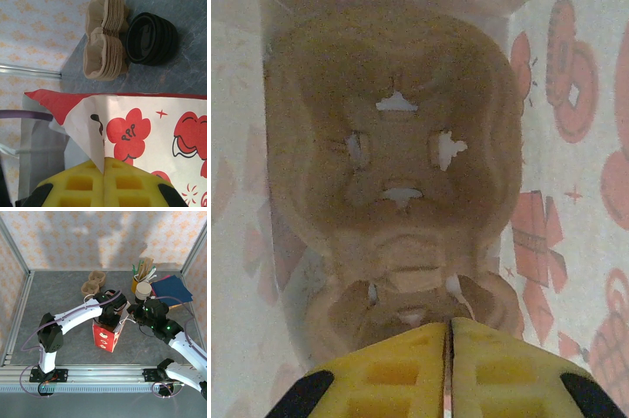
Q: What is the distance between the camera and pixel (413, 355)? Use cm.
A: Roughly 7.2 cm.
Q: Estimate the camera's range to pixel (357, 107). Use cm.
A: Approximately 15.6 cm.
Q: i need the depth for pixel (367, 372)
Use cm.
A: Estimated at 6.9 cm.
